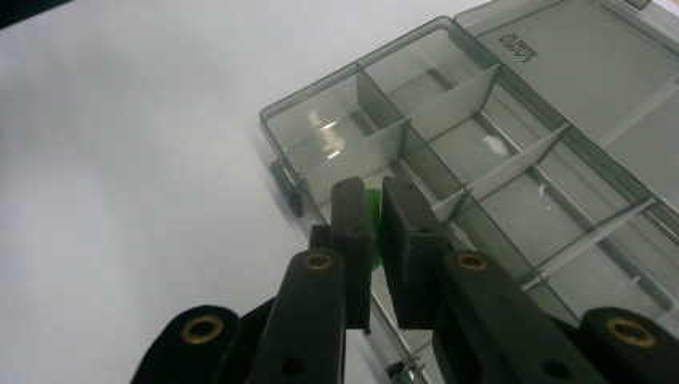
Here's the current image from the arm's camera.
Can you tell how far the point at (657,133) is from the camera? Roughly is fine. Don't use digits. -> twenty-one centimetres
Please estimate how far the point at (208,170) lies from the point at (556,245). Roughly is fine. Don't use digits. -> twenty-one centimetres
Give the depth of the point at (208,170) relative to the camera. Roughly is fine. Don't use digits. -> twenty-three centimetres
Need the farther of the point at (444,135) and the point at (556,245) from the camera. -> the point at (444,135)
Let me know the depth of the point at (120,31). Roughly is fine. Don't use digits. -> twenty-nine centimetres
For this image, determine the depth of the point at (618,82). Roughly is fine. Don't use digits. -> twenty-two centimetres
